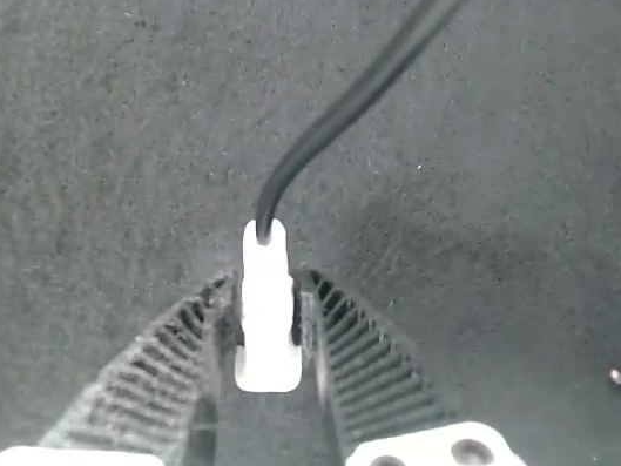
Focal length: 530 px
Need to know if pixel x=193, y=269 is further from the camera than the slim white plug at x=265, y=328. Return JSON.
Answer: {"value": true}
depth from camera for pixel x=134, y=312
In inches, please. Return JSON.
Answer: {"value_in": 6.6}
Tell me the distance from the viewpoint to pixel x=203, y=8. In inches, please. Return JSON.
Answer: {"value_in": 6.6}
